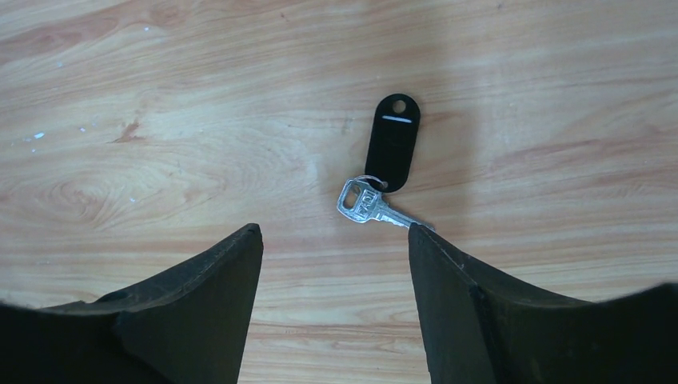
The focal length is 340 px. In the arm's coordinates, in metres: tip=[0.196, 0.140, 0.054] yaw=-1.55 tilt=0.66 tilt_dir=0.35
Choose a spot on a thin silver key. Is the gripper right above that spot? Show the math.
Thin silver key: pixel (370, 208)
Going straight down, the gripper lands at: (344, 204)
Offset right in the picture ~ 0.015 m
Offset up in the picture ~ 0.000 m
Picture right, in the arm's axes = (cos(yaw), sin(yaw)) = (cos(-1.55), sin(-1.55)) = (0.021, -1.000)
Picture up, in the arm's axes = (-sin(yaw), cos(yaw)) = (1.000, 0.021)
Move = offset right * picture right + offset up * picture up = 0.015 * (0.021, -1.000) + 0.000 * (1.000, 0.021) = (0.000, -0.015) m
New position = tip + move = (0.196, 0.140) + (0.000, -0.015) = (0.196, 0.125) m
Length of the move = sqrt(0.000**2 + (-0.015)**2) = 0.015 m
Lined up (within 0.02 m)? 0.015 < 0.02, so yes
